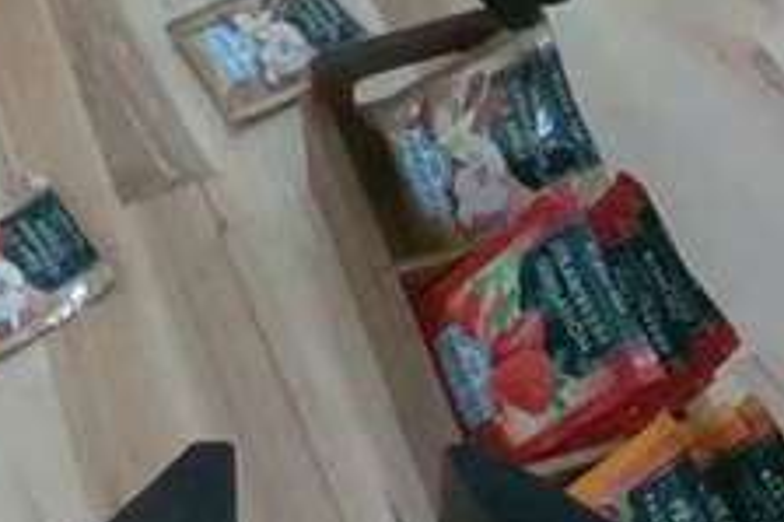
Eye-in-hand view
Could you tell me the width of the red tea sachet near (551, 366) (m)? around 0.06 m
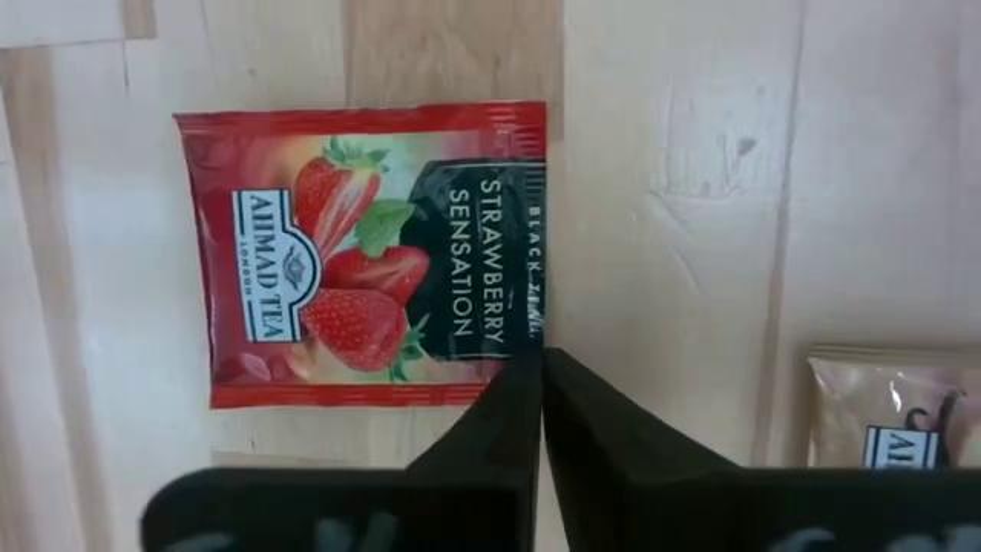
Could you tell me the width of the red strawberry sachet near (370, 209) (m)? around 0.06 m
